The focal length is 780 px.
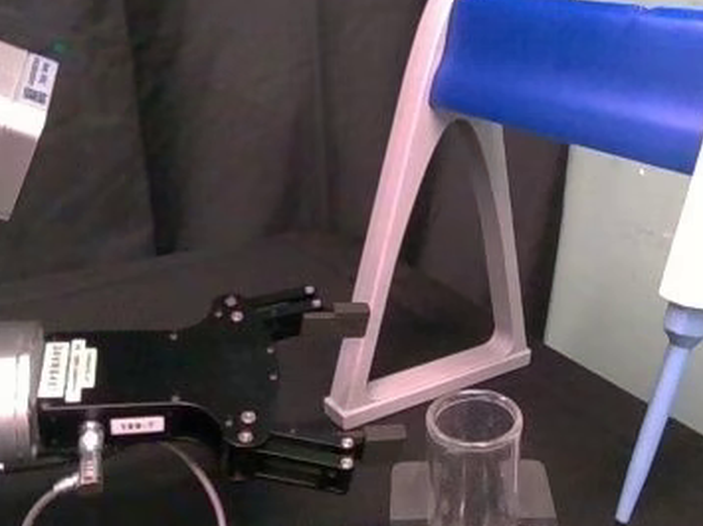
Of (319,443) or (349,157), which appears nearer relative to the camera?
(319,443)

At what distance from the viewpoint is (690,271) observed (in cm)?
28.5

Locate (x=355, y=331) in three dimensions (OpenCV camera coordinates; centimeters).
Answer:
(0.3, 3.6, 41.5)

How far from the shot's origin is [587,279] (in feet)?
3.346

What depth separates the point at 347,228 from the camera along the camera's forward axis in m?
0.900

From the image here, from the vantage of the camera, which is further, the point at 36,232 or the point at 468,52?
the point at 36,232

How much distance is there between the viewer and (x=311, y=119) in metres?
0.832

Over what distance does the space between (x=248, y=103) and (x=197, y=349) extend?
48.3 cm

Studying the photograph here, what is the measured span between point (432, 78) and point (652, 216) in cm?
53.6

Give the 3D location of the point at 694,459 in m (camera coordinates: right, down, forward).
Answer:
(0.222, 0.128, 0.492)

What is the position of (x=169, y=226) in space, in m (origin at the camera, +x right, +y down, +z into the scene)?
(-0.186, -0.038, 0.818)

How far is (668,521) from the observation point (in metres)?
0.442

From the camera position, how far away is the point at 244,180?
0.831m

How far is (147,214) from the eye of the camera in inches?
31.09

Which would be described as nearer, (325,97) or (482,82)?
(482,82)

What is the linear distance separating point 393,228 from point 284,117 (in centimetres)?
36.8

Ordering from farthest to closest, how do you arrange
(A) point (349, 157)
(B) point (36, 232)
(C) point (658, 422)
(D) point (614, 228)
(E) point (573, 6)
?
1. (D) point (614, 228)
2. (A) point (349, 157)
3. (B) point (36, 232)
4. (E) point (573, 6)
5. (C) point (658, 422)

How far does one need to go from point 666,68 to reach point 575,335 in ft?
2.555

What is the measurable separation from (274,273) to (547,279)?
1.503 feet

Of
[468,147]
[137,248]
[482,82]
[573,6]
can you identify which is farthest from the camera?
[137,248]

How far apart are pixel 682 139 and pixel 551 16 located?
10.4cm

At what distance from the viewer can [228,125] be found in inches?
31.41

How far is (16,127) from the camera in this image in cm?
23.6
